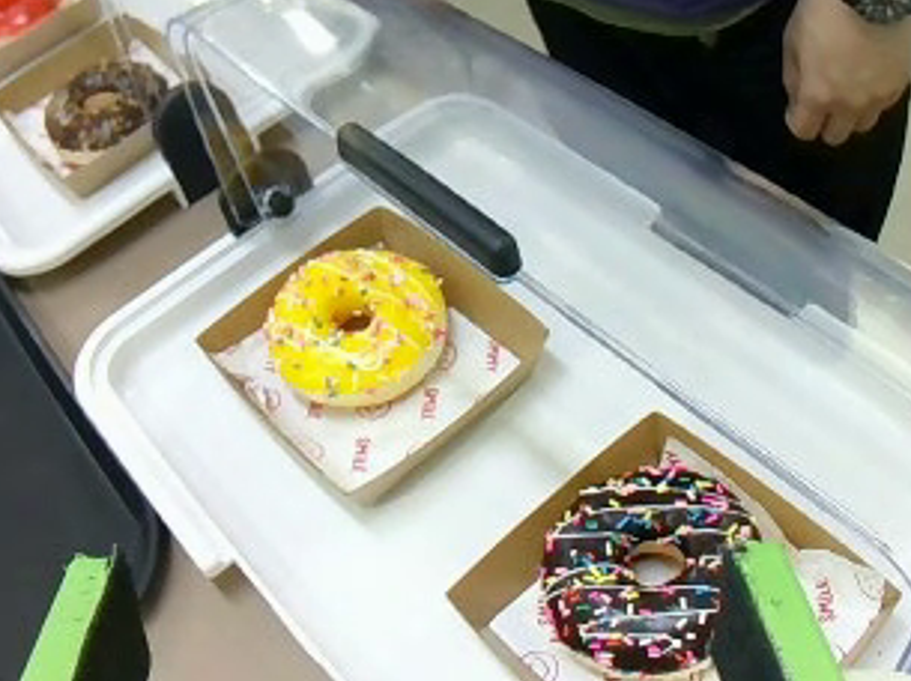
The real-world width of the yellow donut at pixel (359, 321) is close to 9.2cm.
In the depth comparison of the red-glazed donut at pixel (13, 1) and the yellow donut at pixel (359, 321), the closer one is the yellow donut.
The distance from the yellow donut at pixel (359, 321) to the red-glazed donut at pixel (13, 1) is 52.4cm.
